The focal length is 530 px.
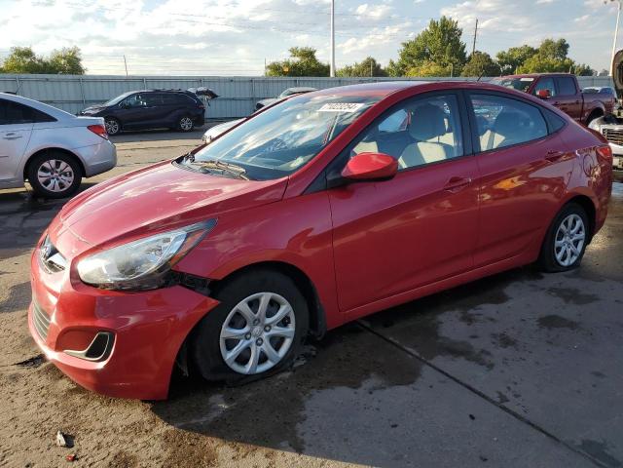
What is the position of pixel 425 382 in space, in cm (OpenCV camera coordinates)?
(63, 82, 293)

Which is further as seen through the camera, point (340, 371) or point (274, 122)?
point (274, 122)

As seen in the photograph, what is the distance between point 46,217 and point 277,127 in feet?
14.9

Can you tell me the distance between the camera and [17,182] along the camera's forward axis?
7.68 m

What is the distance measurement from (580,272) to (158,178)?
3.58 metres

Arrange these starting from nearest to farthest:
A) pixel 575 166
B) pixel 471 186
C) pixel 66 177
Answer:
pixel 471 186 < pixel 575 166 < pixel 66 177

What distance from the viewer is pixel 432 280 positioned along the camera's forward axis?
354 cm

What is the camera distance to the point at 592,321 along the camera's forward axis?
366 centimetres

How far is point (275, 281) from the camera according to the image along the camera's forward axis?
2818 mm

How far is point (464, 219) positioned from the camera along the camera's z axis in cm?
356

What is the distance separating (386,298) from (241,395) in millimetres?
1080

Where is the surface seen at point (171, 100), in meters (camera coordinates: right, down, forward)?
(-5.45, -5.18, 20.72)

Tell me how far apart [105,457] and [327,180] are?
176 cm

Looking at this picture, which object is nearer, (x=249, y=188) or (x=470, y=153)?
(x=249, y=188)

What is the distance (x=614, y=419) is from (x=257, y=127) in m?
2.85

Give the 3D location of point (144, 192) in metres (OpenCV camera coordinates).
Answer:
(-0.99, -0.24, 3.14)

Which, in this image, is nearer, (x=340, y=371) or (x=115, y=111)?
(x=340, y=371)

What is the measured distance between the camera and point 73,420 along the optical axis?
2.66 metres

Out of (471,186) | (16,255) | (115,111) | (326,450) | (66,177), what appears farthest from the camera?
(115,111)

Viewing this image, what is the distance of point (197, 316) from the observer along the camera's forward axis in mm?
2570

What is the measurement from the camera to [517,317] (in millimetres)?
3734

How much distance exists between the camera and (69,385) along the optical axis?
298 centimetres

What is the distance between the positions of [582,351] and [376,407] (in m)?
1.46
